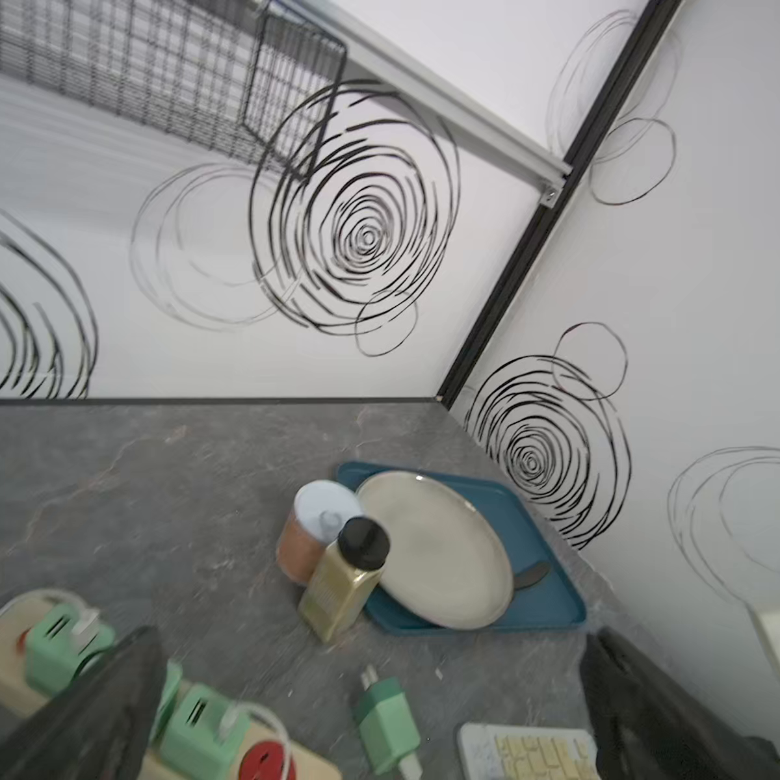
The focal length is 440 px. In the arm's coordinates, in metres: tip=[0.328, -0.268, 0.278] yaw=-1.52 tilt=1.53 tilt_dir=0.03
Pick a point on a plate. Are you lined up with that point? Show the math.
Plate: at (446, 575)
Where the gripper would land, going straight down: below the image
Gap right in the image ≈ 0.202 m
Gap up in the image ≈ 0.277 m
Image right, in the arm's axes = (cos(yaw), sin(yaw)) = (cos(-1.52), sin(-1.52)) = (0.051, -0.999)
Image up, in the arm's axes = (-sin(yaw), cos(yaw)) = (0.999, 0.051)
Move = gap right × image right + gap up × image up = 0.202 × (0.051, -0.999) + 0.277 × (0.999, 0.051) = (0.287, -0.188) m
Target = tip + move = (0.328, -0.268) + (0.287, -0.188) = (0.615, -0.456) m
Length of the move = √(0.287² + (-0.188)²) = 0.343 m
Lined up (within 0.02 m)? 0.343 ≥ 0.02, so no
